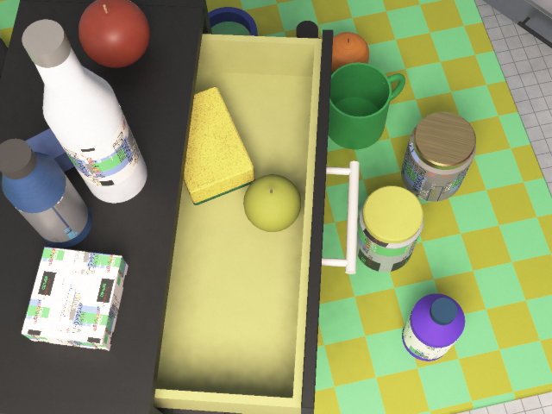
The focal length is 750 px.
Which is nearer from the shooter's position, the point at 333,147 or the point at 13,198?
the point at 13,198

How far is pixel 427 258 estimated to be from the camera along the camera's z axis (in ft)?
3.420

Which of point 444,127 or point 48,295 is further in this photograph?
point 444,127

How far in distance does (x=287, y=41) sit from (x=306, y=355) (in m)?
0.357

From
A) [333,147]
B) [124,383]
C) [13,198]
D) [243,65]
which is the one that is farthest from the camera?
[333,147]

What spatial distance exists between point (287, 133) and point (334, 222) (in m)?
0.235

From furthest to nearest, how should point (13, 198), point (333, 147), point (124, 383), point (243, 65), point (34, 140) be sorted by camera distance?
1. point (333, 147)
2. point (243, 65)
3. point (34, 140)
4. point (124, 383)
5. point (13, 198)

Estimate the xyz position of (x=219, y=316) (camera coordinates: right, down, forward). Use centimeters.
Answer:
(-5.9, 11.6, 78.8)

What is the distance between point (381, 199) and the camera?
0.945 meters

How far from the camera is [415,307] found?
91.6 cm

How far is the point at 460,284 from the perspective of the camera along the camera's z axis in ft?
3.368

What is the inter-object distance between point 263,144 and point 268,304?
0.191m

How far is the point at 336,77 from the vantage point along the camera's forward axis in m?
1.068

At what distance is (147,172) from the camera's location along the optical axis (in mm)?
745

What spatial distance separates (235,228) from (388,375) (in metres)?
0.316

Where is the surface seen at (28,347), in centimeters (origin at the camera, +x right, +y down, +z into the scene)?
(-22.5, 12.7, 68.1)

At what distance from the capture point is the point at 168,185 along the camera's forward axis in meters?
0.739

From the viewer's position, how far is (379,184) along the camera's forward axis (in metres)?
1.089

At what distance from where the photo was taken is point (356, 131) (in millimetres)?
1060

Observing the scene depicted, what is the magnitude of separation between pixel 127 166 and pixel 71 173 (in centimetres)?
9.3

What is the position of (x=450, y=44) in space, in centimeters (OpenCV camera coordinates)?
(27.5, -25.6, 117.8)

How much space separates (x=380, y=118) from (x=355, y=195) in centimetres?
29.2

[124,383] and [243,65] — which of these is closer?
[124,383]
